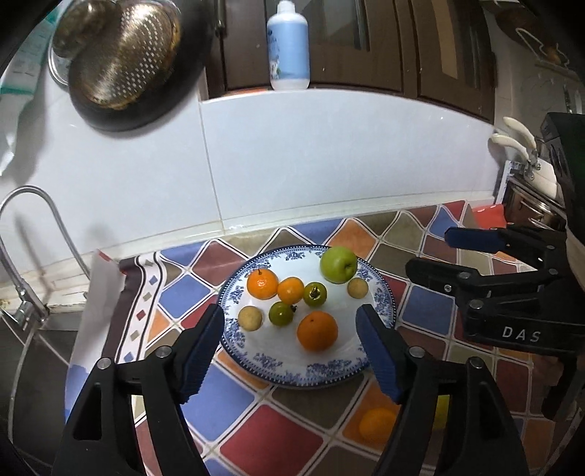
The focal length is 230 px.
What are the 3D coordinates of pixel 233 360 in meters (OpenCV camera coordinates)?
(-0.060, 0.119, 0.213)

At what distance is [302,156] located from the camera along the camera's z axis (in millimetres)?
312

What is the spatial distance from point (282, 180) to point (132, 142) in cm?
23.7

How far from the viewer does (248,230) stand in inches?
13.53

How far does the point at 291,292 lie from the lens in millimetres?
260

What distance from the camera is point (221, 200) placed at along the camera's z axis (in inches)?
12.78

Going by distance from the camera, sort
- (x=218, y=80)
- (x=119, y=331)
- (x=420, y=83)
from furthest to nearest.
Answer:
(x=420, y=83) > (x=218, y=80) > (x=119, y=331)

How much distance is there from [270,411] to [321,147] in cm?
33.8

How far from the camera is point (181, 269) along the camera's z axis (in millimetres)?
333

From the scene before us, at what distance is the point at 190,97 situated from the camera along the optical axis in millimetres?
226

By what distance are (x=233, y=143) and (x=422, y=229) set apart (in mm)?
364

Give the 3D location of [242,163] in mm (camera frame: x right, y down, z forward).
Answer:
(-68, -121, 299)

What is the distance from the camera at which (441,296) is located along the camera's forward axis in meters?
0.257

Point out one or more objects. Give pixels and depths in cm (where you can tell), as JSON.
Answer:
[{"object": "blue-and-white plate", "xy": [281, 373], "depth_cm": 19.1}, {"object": "blue bottle", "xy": [288, 44]}, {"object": "strainer", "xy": [121, 59]}, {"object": "patterned tablecloth", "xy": [255, 439], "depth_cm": 14.3}, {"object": "green apple", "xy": [339, 264], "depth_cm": 27.3}]

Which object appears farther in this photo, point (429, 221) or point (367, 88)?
point (429, 221)

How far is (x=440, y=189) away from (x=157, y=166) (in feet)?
1.757

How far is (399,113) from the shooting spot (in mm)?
292

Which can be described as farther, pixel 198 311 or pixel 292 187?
pixel 292 187
